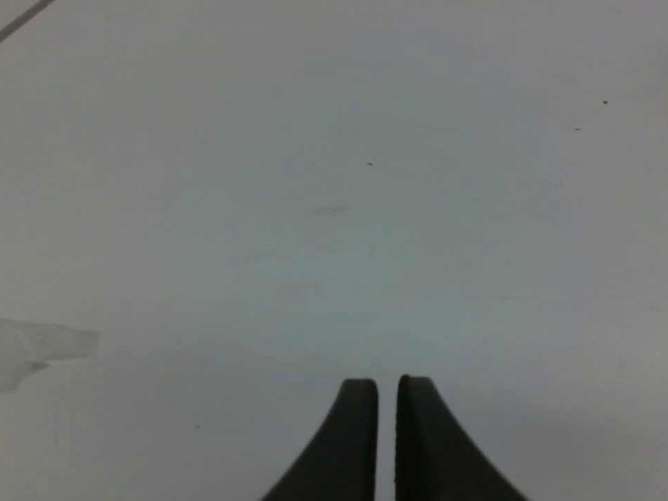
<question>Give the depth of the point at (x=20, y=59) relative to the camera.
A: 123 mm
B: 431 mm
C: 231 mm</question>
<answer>B</answer>
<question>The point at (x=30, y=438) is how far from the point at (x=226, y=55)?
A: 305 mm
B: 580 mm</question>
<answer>A</answer>
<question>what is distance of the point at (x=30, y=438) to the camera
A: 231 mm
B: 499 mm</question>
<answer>A</answer>
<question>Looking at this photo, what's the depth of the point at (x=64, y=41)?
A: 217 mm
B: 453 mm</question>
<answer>B</answer>
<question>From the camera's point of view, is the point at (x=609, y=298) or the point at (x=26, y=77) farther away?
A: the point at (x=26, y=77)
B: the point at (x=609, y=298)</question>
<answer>A</answer>
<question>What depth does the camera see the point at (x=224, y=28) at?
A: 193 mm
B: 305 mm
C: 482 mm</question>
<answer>C</answer>
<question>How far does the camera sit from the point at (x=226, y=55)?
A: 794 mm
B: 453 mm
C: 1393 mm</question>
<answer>B</answer>
